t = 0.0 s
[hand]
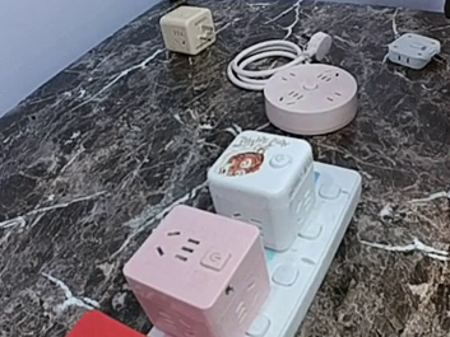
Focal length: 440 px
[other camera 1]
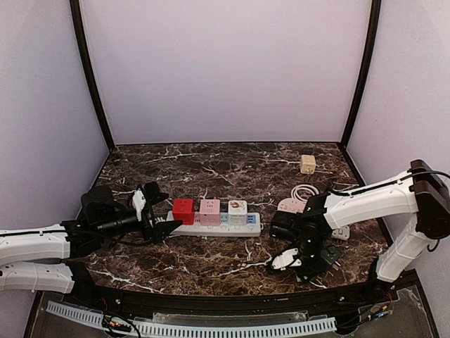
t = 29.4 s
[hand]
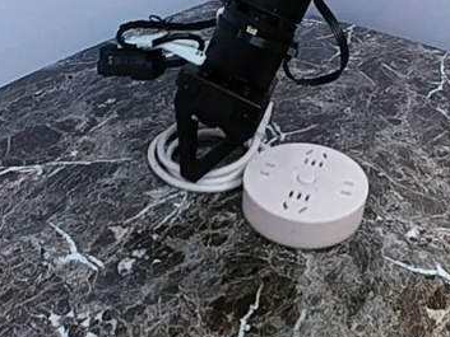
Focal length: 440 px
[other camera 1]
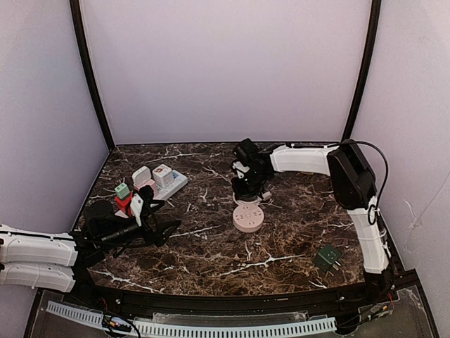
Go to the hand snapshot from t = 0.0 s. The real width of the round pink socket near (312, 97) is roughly 9 cm.
